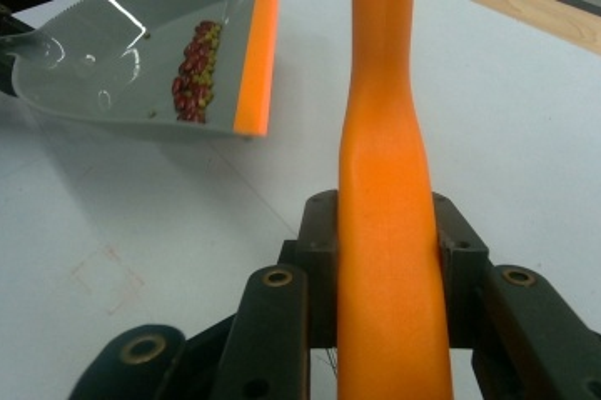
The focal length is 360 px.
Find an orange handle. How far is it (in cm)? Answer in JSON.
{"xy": [391, 335], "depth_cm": 7.2}
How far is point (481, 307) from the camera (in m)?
0.075
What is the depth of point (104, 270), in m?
0.216
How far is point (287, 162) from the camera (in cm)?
25.7
